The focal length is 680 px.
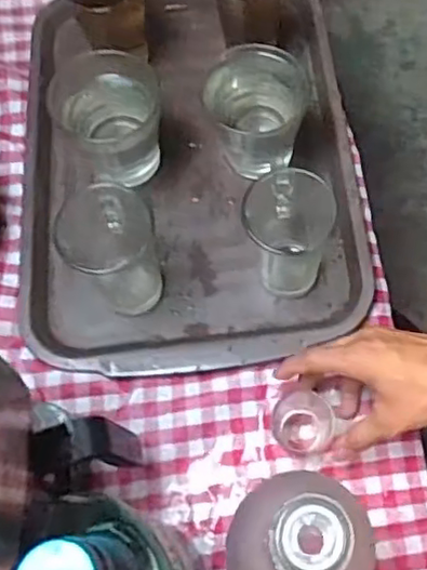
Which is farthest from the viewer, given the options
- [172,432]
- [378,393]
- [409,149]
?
[409,149]

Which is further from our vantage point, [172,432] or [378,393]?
[172,432]

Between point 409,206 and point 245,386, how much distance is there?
910mm

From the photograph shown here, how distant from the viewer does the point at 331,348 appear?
0.49 meters

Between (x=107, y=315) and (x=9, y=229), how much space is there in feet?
0.42

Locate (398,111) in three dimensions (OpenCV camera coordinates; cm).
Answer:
(41.3, -38.7, 145.7)

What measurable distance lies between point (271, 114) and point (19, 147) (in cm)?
24.5

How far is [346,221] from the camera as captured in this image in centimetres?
61.6

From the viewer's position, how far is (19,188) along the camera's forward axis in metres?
0.66

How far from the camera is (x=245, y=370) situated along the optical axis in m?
0.57

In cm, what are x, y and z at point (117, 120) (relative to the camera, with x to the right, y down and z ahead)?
(-8.5, -15.0, 62.6)

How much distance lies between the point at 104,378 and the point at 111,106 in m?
0.24

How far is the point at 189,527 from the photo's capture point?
54.2 cm

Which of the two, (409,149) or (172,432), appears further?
(409,149)

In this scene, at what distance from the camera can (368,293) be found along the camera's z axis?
1.960ft

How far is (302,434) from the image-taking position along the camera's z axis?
0.55 m

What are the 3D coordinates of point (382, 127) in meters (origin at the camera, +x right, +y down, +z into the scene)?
(0.370, -0.346, 1.436)

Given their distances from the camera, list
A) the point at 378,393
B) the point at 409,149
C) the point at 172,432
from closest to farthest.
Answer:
the point at 378,393 → the point at 172,432 → the point at 409,149

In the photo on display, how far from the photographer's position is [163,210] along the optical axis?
0.64 m

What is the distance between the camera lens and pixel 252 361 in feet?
1.86

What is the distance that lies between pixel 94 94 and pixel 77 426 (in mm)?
302
